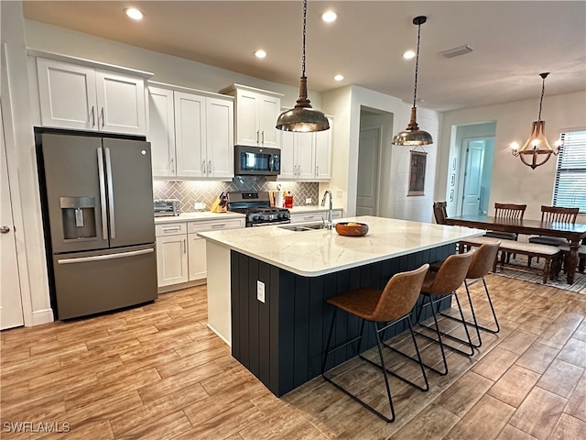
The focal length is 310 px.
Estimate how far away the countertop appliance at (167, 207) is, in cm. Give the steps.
Endpoints: (153, 208), (180, 207)
True size ≈ 33.1 cm
Apparent size = √((180 − 153)² + (208 − 207)²) = 27 px
Distance = focal length × true size / apparent size = 310 × 33.1 / 27 = 380.0 cm
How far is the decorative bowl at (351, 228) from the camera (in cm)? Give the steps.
Endpoints: (334, 228), (368, 228)
True size ≈ 29.3 cm
Apparent size = 368 − 334 = 34 px
Distance = focal length × true size / apparent size = 310 × 29.3 / 34 = 267.1 cm
